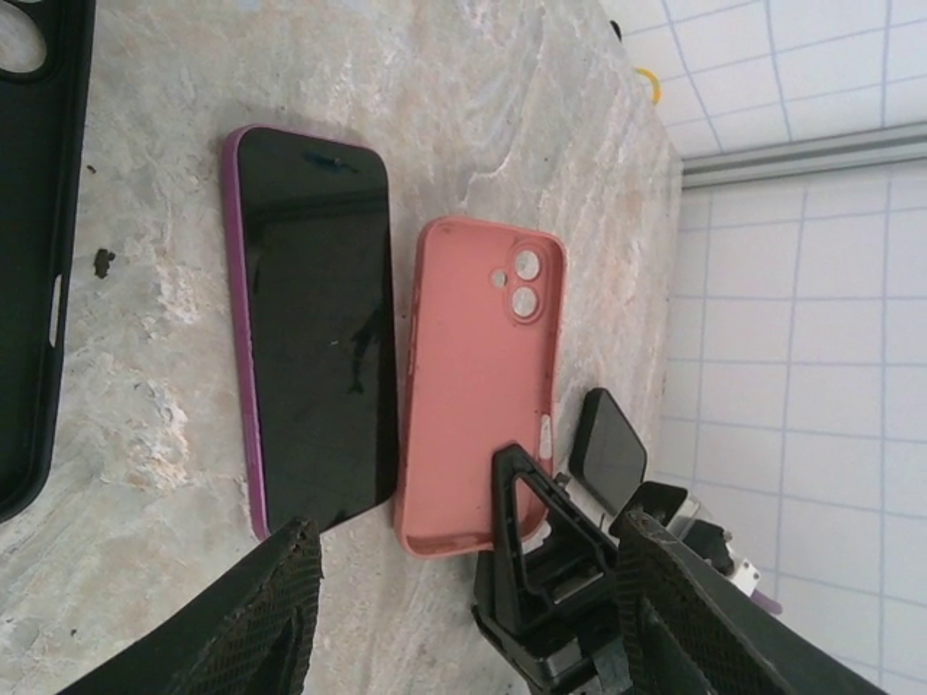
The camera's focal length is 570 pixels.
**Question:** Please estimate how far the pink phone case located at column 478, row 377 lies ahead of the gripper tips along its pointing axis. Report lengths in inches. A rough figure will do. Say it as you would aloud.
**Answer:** six inches

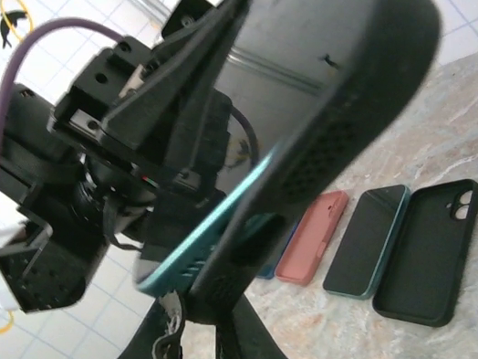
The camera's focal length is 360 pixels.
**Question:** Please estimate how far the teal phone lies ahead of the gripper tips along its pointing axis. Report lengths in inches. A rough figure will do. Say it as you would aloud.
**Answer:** ten inches

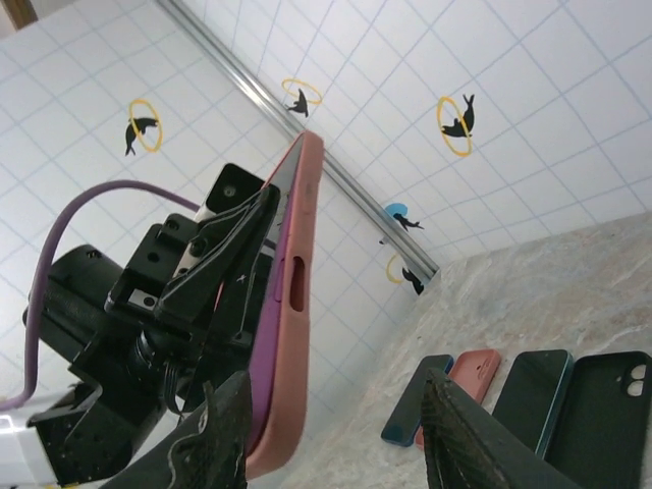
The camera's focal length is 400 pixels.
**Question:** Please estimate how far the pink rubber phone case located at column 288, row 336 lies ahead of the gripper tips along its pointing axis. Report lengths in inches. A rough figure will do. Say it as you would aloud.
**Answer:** one inch

